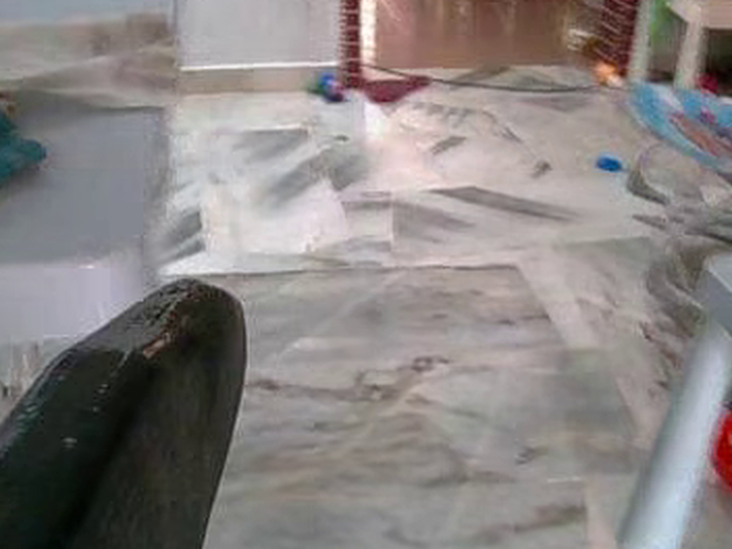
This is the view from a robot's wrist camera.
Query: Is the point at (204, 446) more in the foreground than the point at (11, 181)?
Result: yes
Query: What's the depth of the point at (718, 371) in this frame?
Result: Roughly 34.9 inches from the viewpoint.
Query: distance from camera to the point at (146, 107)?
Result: Roughly 21.2 inches from the viewpoint.
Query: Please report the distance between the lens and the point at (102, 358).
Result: It's roughly 3.1 inches from the lens.
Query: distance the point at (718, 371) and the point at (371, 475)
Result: 20.9 inches or so.
